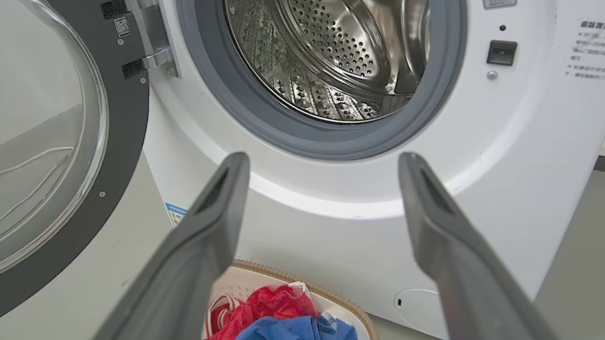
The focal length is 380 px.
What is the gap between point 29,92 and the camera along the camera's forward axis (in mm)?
416

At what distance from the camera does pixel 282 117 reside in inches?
21.13

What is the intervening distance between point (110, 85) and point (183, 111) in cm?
11.7

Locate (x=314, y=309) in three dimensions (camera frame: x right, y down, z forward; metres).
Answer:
(0.017, 0.194, 0.544)

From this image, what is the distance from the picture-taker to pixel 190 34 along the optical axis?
47.7 cm

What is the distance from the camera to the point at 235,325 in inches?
21.07

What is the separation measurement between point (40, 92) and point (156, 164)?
0.796ft

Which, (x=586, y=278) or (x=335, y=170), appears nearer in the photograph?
(x=335, y=170)

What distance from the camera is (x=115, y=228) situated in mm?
894

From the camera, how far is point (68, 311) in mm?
730

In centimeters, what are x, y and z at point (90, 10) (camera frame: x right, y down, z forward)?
(-23.7, -17.9, 41.4)

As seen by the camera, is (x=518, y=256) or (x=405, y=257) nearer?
(x=518, y=256)

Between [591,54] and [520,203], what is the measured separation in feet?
0.546

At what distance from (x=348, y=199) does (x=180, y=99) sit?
0.282 m

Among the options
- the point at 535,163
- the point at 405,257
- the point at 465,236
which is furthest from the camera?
the point at 405,257

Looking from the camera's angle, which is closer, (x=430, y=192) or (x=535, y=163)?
(x=430, y=192)

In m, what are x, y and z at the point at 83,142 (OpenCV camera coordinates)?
(-0.269, -0.035, 0.470)

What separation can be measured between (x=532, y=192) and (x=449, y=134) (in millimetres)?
100

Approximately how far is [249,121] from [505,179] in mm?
325

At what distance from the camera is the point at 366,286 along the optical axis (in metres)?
0.592

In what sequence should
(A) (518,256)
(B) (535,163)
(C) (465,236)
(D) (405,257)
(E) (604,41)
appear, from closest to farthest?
1. (C) (465,236)
2. (E) (604,41)
3. (B) (535,163)
4. (A) (518,256)
5. (D) (405,257)

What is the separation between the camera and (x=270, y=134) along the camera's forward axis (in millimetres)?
518

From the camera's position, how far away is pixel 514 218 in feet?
1.321
